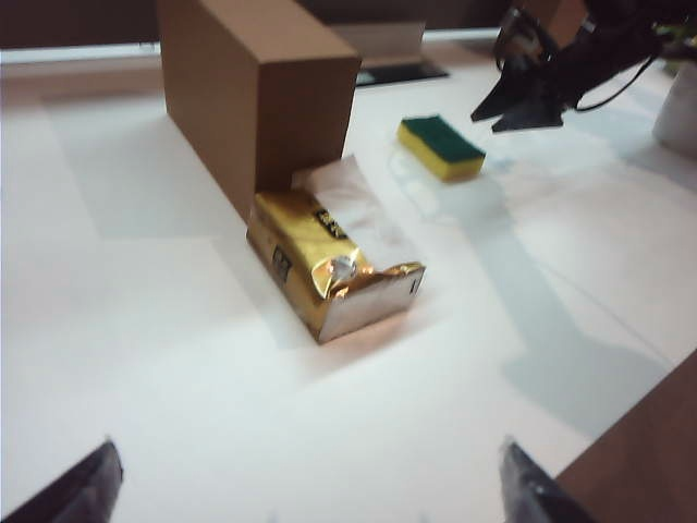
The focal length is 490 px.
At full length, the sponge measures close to 116 mm.
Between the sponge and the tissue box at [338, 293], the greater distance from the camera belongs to the sponge.
